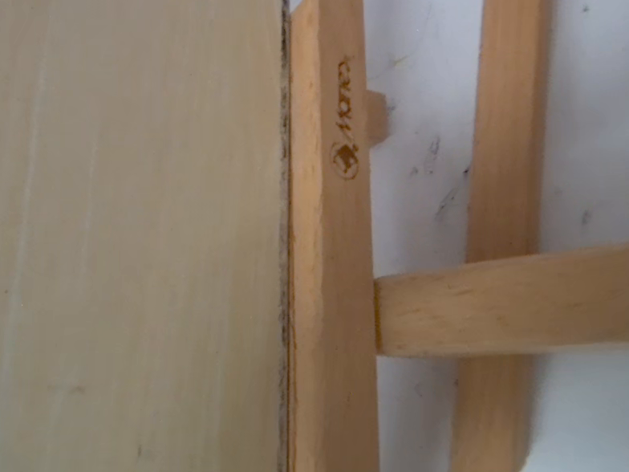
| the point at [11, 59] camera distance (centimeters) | 12.5 |
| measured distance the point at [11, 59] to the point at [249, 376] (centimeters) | 9.0 |
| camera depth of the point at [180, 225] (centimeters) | 14.0 |
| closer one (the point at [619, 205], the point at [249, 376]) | point at [249, 376] |
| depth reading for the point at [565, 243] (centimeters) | 16.7 |
